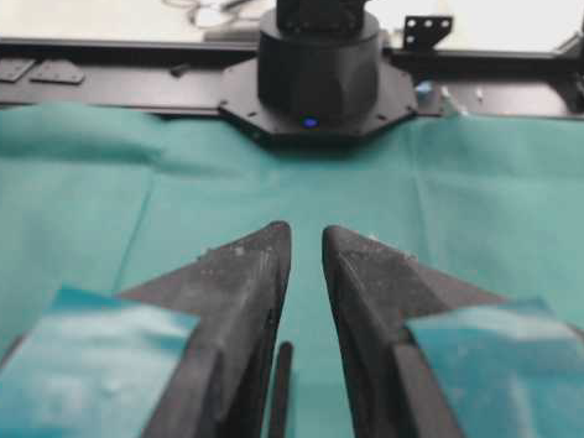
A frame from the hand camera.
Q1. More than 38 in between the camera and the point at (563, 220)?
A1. No.

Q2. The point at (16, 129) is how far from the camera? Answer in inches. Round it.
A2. 30 in.

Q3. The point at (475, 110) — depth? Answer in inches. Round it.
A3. 34 in.

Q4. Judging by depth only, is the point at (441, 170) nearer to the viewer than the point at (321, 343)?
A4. No.

